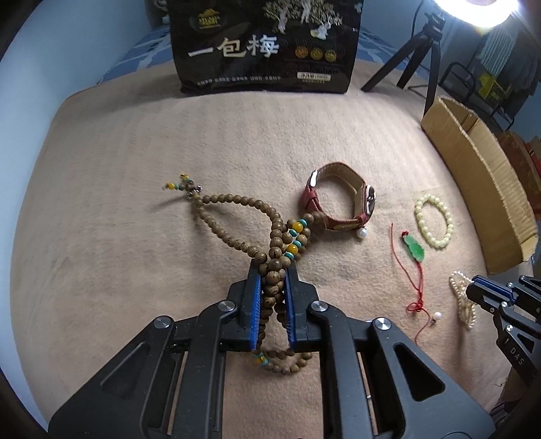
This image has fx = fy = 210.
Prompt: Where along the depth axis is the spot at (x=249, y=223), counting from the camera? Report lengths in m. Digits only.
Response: 0.160

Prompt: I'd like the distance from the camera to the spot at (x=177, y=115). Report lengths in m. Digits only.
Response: 0.210

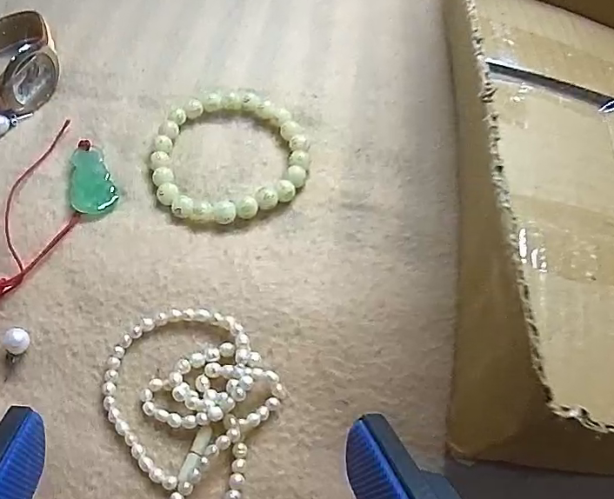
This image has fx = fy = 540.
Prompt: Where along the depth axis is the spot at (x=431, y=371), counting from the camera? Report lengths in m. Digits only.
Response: 0.163

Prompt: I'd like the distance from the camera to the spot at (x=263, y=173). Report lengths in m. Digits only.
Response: 0.195

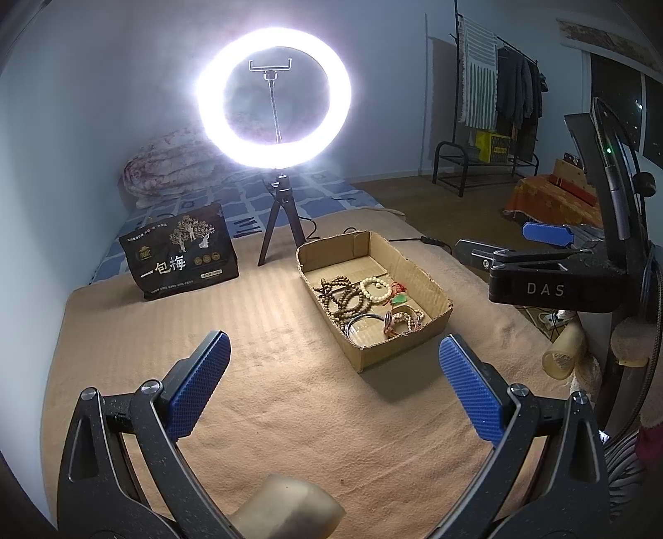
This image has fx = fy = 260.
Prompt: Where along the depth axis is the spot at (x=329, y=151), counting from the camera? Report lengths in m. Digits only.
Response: 1.799

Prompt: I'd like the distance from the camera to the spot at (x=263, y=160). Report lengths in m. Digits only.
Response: 0.417

